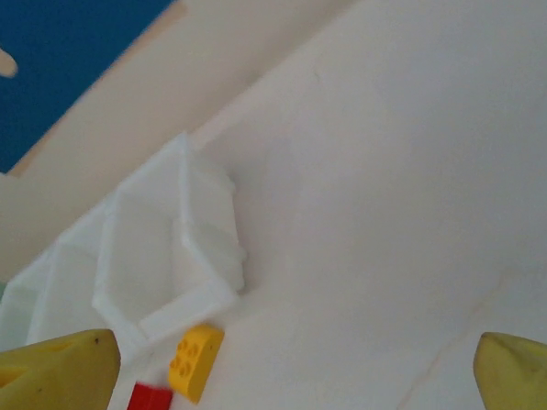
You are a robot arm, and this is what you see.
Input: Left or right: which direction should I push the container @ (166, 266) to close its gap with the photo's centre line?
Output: right
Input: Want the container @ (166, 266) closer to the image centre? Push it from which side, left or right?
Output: left
